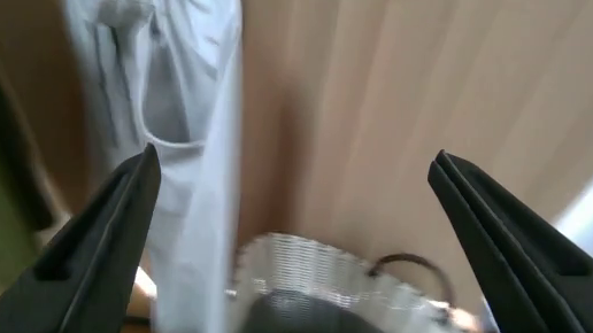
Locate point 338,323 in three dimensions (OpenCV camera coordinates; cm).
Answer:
(9.4, 35.4, 83.5)

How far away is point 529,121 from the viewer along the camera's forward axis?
749mm

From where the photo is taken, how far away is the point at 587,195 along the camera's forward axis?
86.1 cm

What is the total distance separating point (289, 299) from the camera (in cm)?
84.3

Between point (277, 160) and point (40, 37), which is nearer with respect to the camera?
point (40, 37)

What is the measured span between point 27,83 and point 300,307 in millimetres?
696

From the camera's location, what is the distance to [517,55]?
0.673 m

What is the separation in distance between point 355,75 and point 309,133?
143 millimetres

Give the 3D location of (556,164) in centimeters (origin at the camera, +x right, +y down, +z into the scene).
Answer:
(53.7, -0.3, 80.6)

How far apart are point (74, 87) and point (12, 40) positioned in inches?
4.07

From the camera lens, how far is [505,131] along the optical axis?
768 mm

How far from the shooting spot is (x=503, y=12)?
24.59 inches

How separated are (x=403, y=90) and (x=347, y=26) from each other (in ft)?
0.565

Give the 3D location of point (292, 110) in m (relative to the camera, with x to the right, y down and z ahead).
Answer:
(-0.008, -0.102, 0.698)

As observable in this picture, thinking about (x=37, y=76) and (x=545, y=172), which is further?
(x=545, y=172)

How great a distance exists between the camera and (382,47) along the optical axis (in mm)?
640

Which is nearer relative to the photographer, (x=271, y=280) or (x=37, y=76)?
(x=37, y=76)

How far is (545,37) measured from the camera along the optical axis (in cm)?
65.2

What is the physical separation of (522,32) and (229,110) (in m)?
0.558

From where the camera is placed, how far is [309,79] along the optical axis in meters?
0.660

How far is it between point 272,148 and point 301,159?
7.0cm
